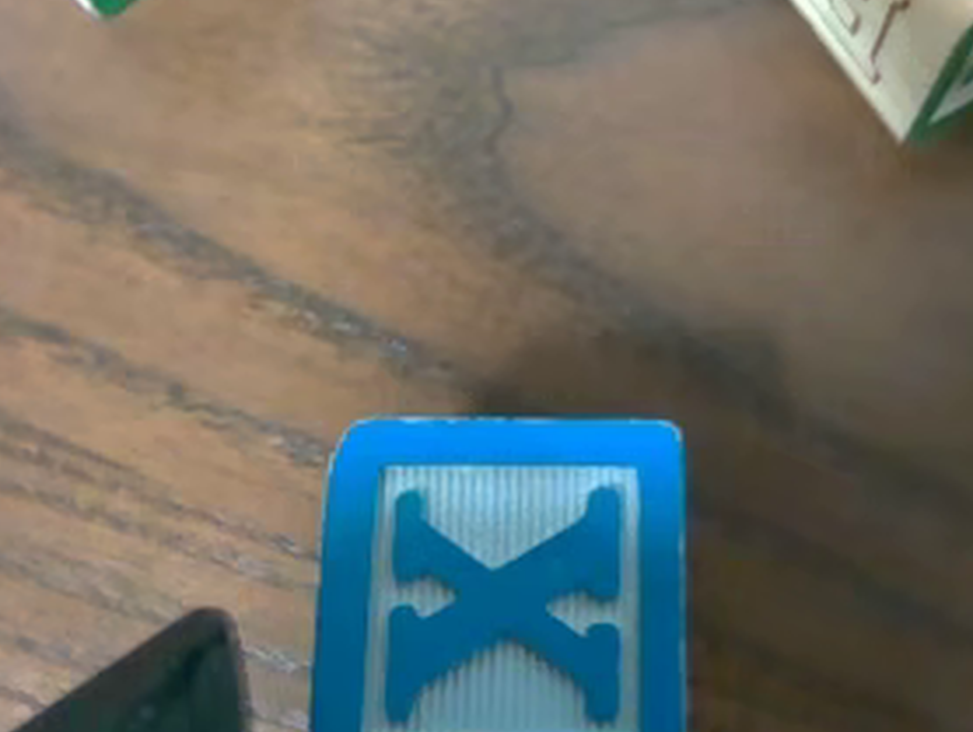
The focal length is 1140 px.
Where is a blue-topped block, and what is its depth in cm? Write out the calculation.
Position in the image: (502, 544)
Edges: (321, 599), (685, 605)
Apparent size = sqrt((685 - 321)**2 + (605 - 599)**2) = 364 px
True size ~ 2.9 cm
Distance from the camera = focal length * true size / apparent size = 1140 * 2.9 / 364 = 9.1 cm
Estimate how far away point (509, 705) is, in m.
0.09
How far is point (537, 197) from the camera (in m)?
0.14
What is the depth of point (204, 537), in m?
0.12
